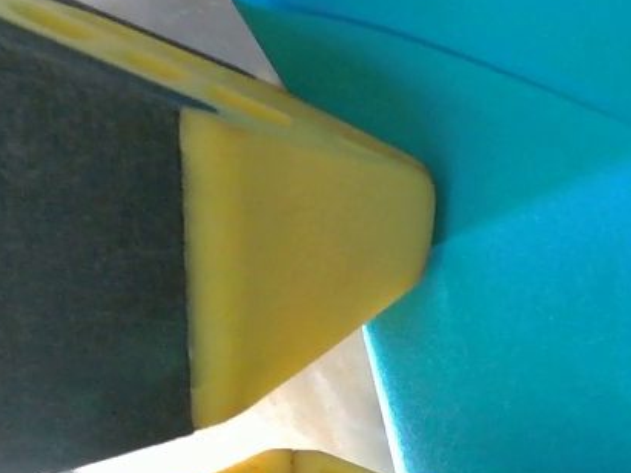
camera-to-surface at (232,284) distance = 6.1 centimeters.
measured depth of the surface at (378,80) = 8.8 centimeters.
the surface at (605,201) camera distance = 7.1 centimeters.
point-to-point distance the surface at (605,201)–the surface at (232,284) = 4.4 centimeters.
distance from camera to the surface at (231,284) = 6.0 centimeters.
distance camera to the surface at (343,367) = 10.7 centimeters.
